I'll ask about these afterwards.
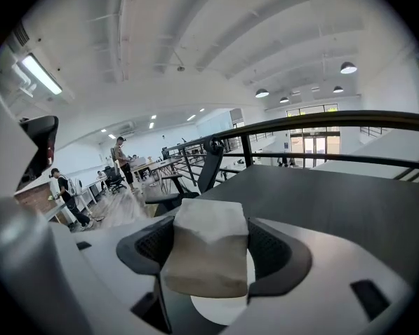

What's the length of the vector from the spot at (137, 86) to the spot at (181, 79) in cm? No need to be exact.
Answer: Around 163cm, point to point.
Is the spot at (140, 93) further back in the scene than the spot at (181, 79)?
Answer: nope
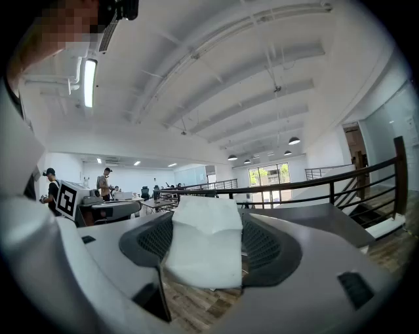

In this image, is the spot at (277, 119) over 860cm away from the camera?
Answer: nope
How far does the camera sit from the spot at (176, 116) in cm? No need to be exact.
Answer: It's about 361cm away.
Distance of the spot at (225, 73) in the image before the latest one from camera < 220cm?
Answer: nope
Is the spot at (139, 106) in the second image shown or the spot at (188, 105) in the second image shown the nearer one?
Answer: the spot at (139, 106) in the second image shown
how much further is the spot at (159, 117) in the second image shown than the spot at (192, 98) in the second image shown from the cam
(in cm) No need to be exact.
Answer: Depth difference is 65cm.
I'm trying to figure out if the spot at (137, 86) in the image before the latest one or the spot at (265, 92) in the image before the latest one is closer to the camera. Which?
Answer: The spot at (137, 86) in the image before the latest one sits closer.
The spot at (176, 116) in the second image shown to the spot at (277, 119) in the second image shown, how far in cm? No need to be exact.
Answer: About 473cm, straight-line.
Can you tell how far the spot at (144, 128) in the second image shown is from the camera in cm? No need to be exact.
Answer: Roughly 340cm from the viewpoint.
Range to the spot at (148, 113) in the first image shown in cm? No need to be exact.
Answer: That's 291cm.
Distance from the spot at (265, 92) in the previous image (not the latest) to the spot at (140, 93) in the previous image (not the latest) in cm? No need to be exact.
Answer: That's roughly 440cm.
